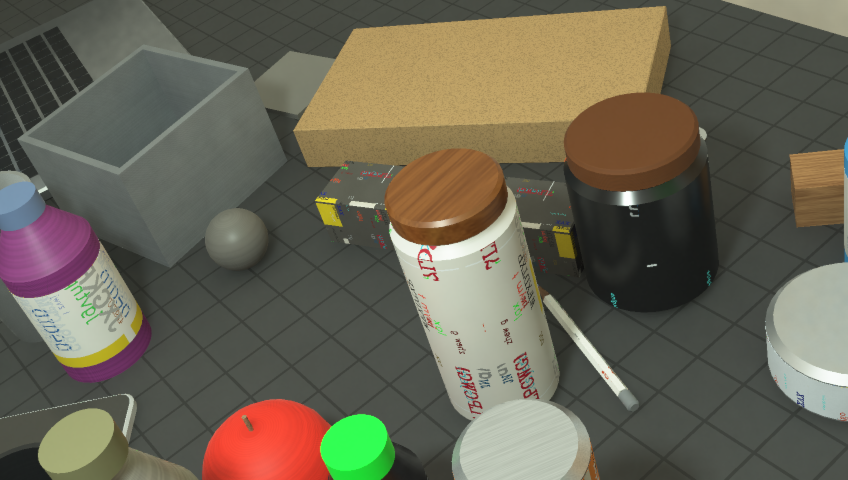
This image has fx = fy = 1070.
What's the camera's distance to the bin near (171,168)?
approx. 743 mm
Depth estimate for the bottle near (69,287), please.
approx. 645 mm
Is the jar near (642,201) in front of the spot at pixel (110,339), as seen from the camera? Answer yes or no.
yes
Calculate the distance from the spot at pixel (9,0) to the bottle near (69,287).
approx. 697 mm
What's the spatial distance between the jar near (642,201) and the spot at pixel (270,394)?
approx. 251 mm
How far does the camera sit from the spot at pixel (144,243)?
approx. 764 mm
